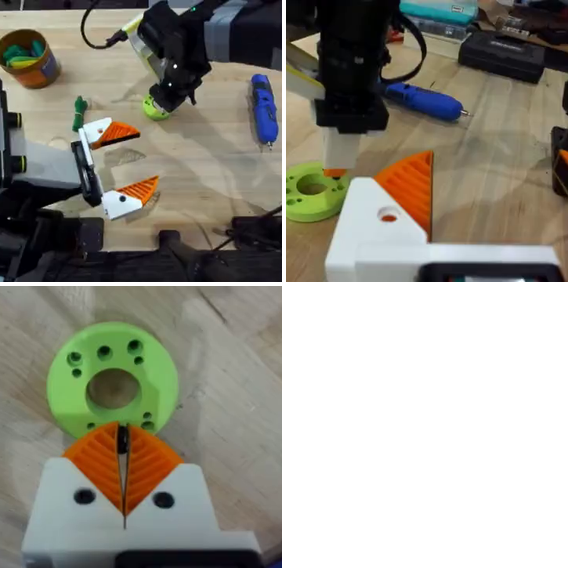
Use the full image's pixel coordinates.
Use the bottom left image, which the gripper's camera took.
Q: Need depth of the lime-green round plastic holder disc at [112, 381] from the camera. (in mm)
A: approximately 201 millimeters
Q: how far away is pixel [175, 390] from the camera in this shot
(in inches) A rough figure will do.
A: approximately 8 inches
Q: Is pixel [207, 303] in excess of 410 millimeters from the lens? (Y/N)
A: N
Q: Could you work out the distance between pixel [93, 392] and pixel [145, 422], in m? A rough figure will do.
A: approximately 0.04 meters
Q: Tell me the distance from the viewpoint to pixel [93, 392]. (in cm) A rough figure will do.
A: approximately 20 centimeters
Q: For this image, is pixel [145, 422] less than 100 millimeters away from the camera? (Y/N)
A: N
